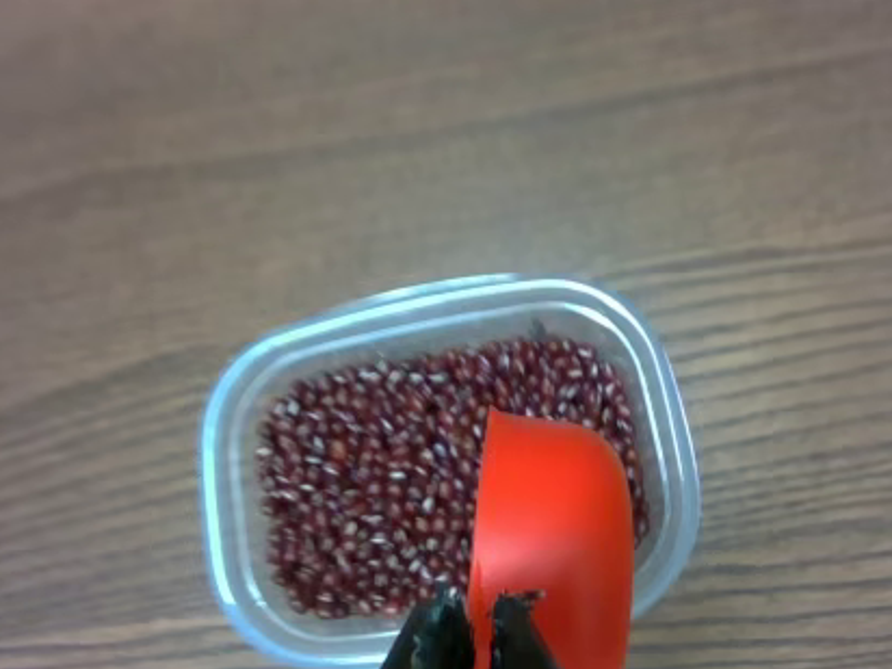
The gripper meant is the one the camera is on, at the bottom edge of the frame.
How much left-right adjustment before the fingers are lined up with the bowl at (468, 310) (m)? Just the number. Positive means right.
-0.008

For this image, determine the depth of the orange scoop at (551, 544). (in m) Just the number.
0.114

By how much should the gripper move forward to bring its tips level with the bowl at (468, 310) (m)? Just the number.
0.155

